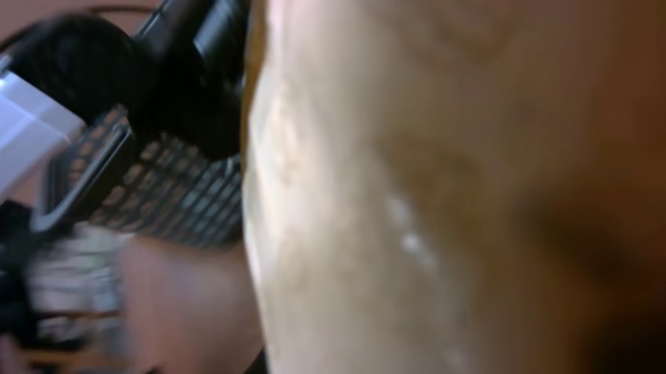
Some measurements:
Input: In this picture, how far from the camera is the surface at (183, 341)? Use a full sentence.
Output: The distance from the camera to the surface at (183, 341) is 58.5 cm.
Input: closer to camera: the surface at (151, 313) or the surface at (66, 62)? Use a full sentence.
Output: Of the surface at (151, 313) and the surface at (66, 62), the one in front from the camera's view is the surface at (66, 62).
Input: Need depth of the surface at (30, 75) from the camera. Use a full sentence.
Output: Seen from the camera, the surface at (30, 75) lies at a depth of 20.8 cm.
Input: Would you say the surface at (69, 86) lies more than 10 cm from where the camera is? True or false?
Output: true
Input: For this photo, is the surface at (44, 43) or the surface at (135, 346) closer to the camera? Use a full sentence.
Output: Measured from the camera, the closer of the surface at (44, 43) and the surface at (135, 346) is the surface at (44, 43).
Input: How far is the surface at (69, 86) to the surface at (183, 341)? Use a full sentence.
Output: The surface at (183, 341) lies at a distance from the surface at (69, 86) of about 50.7 cm.
